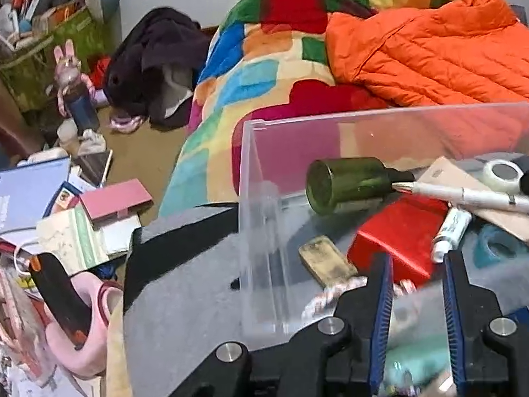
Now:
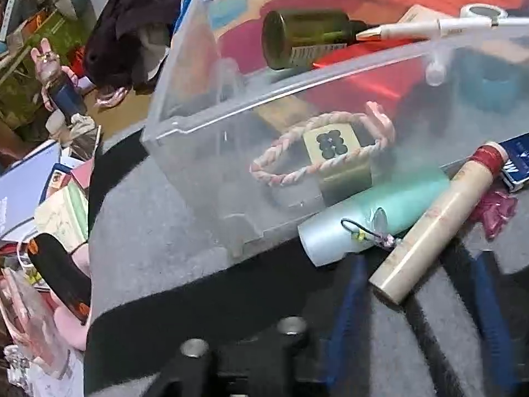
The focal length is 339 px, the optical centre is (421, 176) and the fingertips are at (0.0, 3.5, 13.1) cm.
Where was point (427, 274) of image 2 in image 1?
out of view
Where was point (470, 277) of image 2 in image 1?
out of view
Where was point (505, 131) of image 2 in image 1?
[506, 302]
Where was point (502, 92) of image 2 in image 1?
[509, 267]
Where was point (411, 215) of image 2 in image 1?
[429, 372]
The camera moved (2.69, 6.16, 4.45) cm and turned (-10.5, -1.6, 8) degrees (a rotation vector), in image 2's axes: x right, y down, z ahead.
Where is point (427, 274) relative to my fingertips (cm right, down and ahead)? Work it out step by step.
In image 1: out of view, so can't triangulate
Depth ≈ 13.7 cm
Right of the camera ≈ 0.3 cm
Down from the camera ≈ 4.1 cm
Offset = (right, down, depth) - fingertips = (0.3, 4.1, 13.7) - (0.0, 3.5, 13.1) = (0.3, 0.6, 0.6) cm
Is that point where the fingertips would close? yes
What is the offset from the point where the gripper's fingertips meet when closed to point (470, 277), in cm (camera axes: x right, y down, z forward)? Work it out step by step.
In image 1: out of view, so can't triangulate
Depth ≈ 13.6 cm
Right of the camera ≈ 2.1 cm
Down from the camera ≈ 4.2 cm
Offset = (right, down, depth) - fingertips = (2.1, 4.2, 13.6) - (0.0, 3.5, 13.1) = (2.1, 0.7, 0.5) cm
Is that point where the fingertips would close? maybe
